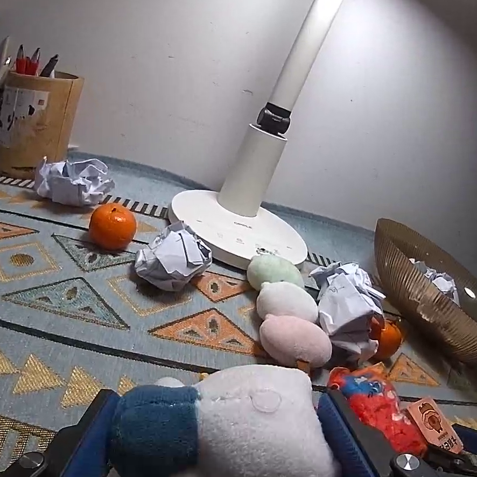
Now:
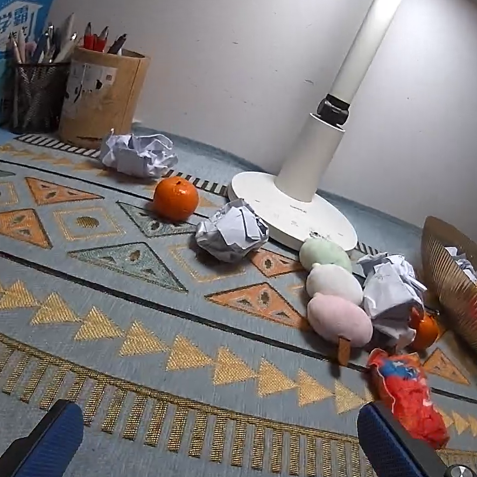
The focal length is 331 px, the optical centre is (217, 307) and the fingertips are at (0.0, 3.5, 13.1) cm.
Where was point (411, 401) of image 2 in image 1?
[378, 419]
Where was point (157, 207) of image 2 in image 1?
[93, 237]
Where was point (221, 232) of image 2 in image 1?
[160, 260]
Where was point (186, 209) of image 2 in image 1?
[123, 237]
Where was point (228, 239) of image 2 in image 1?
[168, 267]
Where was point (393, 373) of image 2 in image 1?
[356, 392]
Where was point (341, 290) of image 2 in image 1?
[294, 308]
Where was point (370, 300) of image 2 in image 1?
[326, 316]
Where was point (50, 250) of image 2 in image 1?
out of view
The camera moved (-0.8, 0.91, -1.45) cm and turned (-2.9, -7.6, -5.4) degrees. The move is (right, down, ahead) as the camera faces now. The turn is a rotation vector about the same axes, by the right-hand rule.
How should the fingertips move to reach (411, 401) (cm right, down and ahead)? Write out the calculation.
Same point in image 1: (378, 419)
Lens distortion: significant, but it mostly cancels in the depth
With the camera's turn undone = (378, 419) rotated by (2.9, 7.6, 5.4) degrees = (421, 426)
Parallax in y = 426 - 401 = 25 px
Pixels from centre = 426 - 307 = 119 px
Depth = (focal length * move down - pixels from centre * move ahead) / parallax = (331 * 0.91 - 119 * (-1.45)) / 25 = (301.21 - (-172.55)) / 25 = 473.76 / 25 = 19.0 cm
Right of the camera: about 13.1 cm
Down from the camera: about 6.4 cm
Offset = (right, down, depth) - fingertips = (13.1, 6.4, 19.0) - (0.0, 3.5, 13.1) = (13.1, 2.9, 5.9) cm
Between the fingers? no
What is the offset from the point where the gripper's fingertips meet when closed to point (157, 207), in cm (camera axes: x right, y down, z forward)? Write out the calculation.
Same point in image 1: (93, 237)
Lens distortion: too large to triangulate
Depth by eye: about 26.6 cm
Right of the camera: about -5.0 cm
Down from the camera: about -8.4 cm
Offset = (right, down, depth) - fingertips = (-5.0, -8.4, 26.6) - (0.0, 3.5, 13.1) = (-5.0, -11.9, 13.5) cm
Between the fingers? no
